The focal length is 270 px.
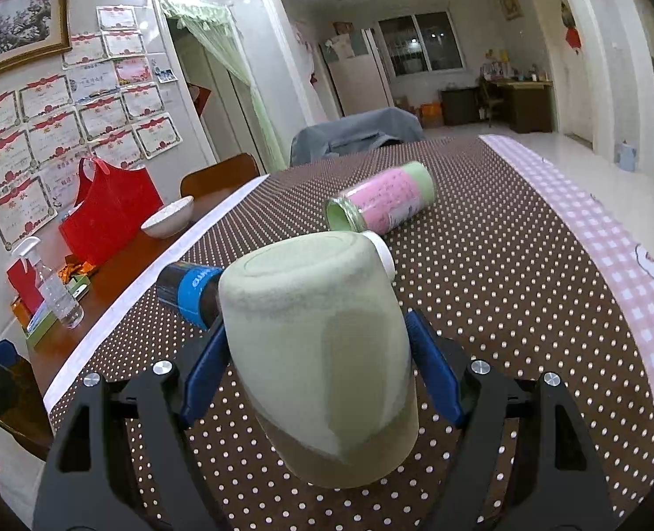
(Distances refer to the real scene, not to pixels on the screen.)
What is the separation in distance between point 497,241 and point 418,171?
126 mm

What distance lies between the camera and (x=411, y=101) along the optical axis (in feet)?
12.977

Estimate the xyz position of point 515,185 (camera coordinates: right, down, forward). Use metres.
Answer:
(0.276, -0.111, 0.314)

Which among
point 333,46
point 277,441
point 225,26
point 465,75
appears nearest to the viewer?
point 277,441

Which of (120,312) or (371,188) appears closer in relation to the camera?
(371,188)

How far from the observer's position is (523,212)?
0.262 meters

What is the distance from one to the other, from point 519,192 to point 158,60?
177.8 cm

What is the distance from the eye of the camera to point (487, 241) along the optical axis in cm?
24.7

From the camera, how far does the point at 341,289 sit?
7.6 cm

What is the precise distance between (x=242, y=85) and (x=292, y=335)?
252.4cm

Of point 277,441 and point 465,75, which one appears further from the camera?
point 465,75

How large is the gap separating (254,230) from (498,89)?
441.5 centimetres

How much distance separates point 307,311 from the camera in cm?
7.4

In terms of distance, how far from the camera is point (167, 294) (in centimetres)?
25.0

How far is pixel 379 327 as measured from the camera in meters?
0.083

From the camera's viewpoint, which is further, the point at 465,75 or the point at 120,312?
the point at 465,75

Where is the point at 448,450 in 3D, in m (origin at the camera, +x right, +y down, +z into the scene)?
(0.068, 0.105, 0.116)

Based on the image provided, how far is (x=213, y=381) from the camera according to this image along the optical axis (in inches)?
3.24

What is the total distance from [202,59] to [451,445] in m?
2.738

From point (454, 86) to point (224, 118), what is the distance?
3.895m

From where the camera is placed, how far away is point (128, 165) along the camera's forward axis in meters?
0.940

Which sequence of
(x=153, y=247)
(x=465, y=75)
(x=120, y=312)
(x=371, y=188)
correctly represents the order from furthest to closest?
1. (x=465, y=75)
2. (x=153, y=247)
3. (x=120, y=312)
4. (x=371, y=188)

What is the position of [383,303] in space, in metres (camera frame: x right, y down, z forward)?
(0.018, 0.012, 0.086)
